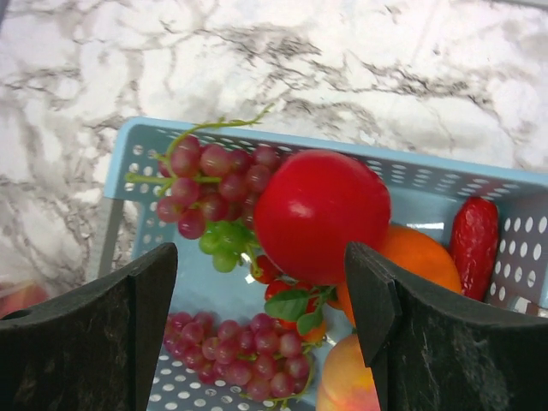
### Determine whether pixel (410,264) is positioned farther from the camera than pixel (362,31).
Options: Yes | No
No

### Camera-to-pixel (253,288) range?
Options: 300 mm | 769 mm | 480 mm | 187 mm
300 mm

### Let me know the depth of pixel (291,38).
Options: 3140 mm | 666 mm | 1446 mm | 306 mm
306 mm

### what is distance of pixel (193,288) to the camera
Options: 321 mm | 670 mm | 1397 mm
321 mm

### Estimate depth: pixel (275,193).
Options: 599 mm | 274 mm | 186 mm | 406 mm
186 mm

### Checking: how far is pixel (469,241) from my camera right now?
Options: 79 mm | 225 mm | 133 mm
225 mm

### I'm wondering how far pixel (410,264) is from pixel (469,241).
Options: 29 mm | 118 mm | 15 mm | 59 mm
59 mm

